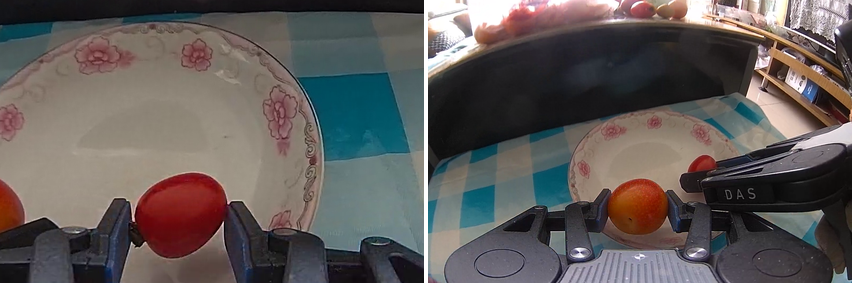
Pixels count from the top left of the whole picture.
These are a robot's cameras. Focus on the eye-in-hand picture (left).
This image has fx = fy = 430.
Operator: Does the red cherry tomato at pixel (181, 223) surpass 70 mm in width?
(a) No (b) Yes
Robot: a
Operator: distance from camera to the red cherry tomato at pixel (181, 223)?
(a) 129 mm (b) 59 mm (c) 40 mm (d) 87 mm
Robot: a
